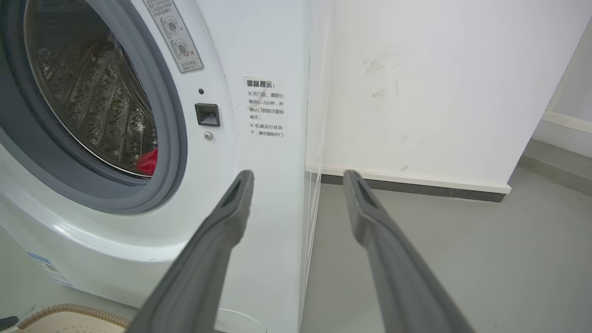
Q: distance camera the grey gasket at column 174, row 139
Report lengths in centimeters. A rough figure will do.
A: I'd estimate 24 cm.
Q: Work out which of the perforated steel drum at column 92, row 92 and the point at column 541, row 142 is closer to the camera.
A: The perforated steel drum at column 92, row 92 is in front.
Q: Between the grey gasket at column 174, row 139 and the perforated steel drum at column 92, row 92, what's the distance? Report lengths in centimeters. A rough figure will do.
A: Looks like 51 cm.
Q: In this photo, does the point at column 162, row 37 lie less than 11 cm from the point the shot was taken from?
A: No.
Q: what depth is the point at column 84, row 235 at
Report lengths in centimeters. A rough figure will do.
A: Close to 38 cm.
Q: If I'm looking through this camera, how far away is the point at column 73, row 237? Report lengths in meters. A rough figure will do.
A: The point at column 73, row 237 sits about 0.37 m away.
